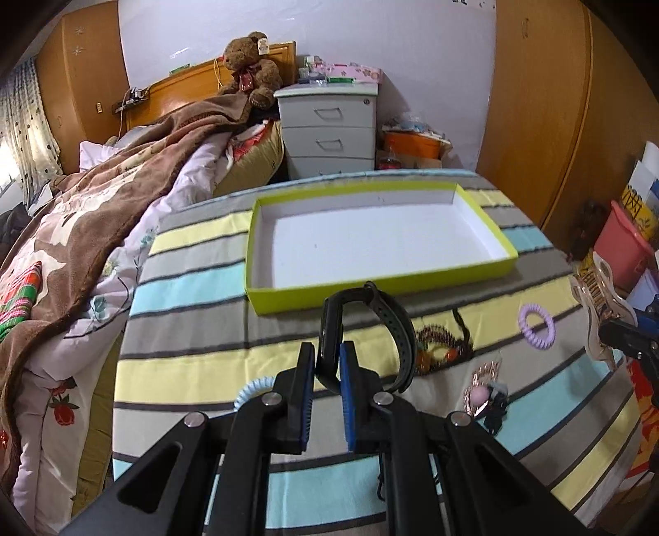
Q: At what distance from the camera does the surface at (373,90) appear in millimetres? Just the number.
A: 729
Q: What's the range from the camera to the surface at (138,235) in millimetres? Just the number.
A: 421
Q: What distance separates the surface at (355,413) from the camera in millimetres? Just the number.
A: 76
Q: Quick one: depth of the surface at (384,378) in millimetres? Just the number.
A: 182
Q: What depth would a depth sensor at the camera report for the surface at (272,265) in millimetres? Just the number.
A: 259
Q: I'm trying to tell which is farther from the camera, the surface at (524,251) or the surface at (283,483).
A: surface at (524,251)
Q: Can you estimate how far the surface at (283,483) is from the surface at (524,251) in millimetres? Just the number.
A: 372
